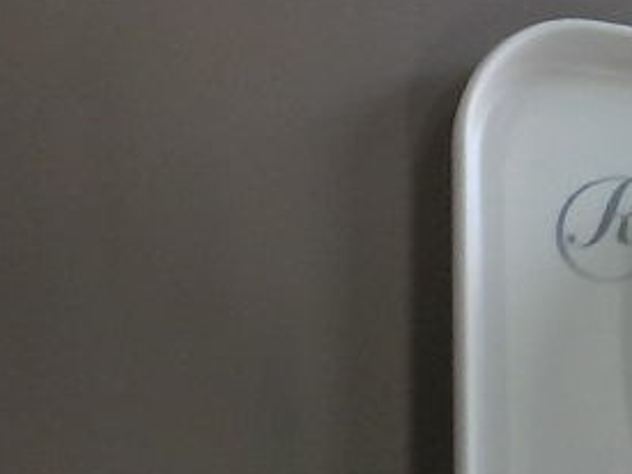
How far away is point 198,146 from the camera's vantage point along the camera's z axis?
242 mm

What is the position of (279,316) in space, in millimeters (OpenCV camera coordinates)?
(-8, 17, 238)

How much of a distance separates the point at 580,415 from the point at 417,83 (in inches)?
3.42

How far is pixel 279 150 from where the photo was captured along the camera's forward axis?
0.807 feet

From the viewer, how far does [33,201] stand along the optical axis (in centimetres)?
23.2

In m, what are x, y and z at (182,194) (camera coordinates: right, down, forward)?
(-0.029, -0.010, 0.239)

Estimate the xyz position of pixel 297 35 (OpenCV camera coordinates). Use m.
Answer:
(-0.004, -0.048, 0.253)

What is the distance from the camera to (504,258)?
249 mm

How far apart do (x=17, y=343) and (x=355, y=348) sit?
0.072 meters

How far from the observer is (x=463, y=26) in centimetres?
26.3

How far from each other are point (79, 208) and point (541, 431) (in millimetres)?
114

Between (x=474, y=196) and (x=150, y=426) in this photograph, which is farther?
(x=474, y=196)

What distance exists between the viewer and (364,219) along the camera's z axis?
9.72 inches

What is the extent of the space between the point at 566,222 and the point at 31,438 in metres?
0.131

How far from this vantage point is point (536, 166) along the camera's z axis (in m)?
0.258

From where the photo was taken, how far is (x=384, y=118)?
0.831 feet

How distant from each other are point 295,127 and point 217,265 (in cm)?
3.7

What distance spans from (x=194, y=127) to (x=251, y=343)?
0.165 feet

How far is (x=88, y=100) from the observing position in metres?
0.239

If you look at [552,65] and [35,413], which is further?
[552,65]
